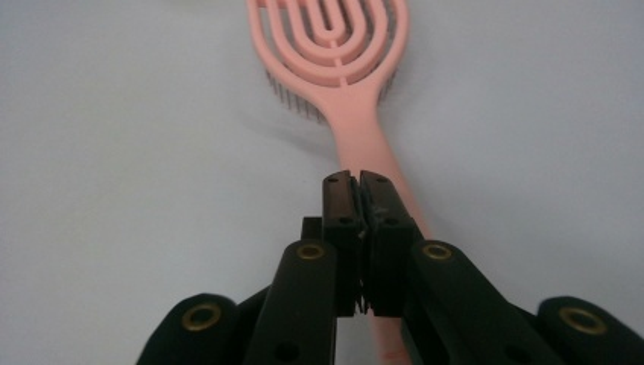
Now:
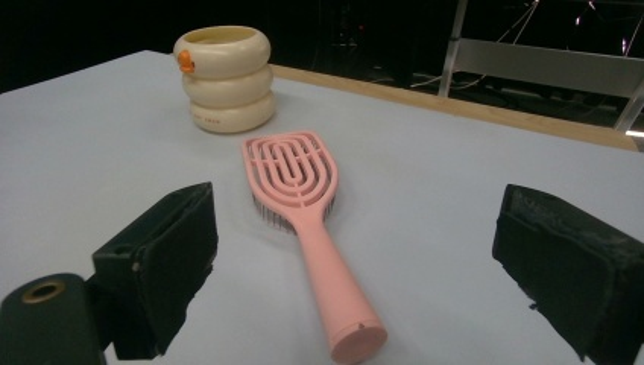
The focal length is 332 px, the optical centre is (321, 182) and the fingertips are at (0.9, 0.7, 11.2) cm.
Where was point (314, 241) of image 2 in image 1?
[359, 144]
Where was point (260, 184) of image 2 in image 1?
[273, 46]
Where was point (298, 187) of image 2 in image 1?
[337, 49]
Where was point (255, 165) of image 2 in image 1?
[265, 6]
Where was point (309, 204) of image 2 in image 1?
[354, 81]
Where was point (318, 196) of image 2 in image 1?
[371, 66]
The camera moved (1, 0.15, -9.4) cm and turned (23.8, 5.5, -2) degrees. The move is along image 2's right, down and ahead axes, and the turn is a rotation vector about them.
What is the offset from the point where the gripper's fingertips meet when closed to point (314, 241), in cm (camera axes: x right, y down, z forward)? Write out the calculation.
Same point in image 1: (359, 144)
Lens distortion: small
With the camera's turn undone = (359, 144) rotated by (-23.8, -5.5, 2) degrees = (326, 286)
Shift in y = 286 - 241 = 45 px
Pixels from centre = 286 - 182 = 104 px
Depth = (focal length × move down - pixels from centre × move ahead) / shift = (332 × 0.15 - 104 × (-9.4)) / 45 = (49.8 - (-977.6)) / 45 = 1027.4 / 45 = 22.8 cm
Right of the camera = (x - centre x) × depth / focal length = (314 - 321) × 22.8 / 332 = -0.5 cm
Down from the camera = (y - centre y) × depth / focal length = (241 - 182) × 22.8 / 332 = 4.1 cm
From the fingertips = (right, down, depth) - fingertips = (-0.5, 4.1, 22.8) - (0.9, 0.7, 11.2) = (-1.4, 3.4, 11.6) cm
Would the fingertips close on that exact spot? no
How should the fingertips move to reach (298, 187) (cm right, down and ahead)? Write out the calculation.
Same point in image 1: (337, 49)
Lens distortion: small
With the camera's turn undone = (337, 49) rotated by (-23.8, -5.5, 2) degrees = (307, 194)
Shift in x = 307 - 298 = 9 px, too small to triangulate
Estimated depth ≈ 25.7 cm
Right of the camera = (x - centre x) × depth / focal length = (298 - 321) × 25.7 / 332 = -1.8 cm
Down from the camera = (y - centre y) × depth / focal length = (187 - 182) × 25.7 / 332 = 0.4 cm
From the fingertips = (right, down, depth) - fingertips = (-1.8, 0.4, 25.7) - (0.9, 0.7, 11.2) = (-2.7, -0.3, 14.5) cm
Would the fingertips close on that exact spot? no
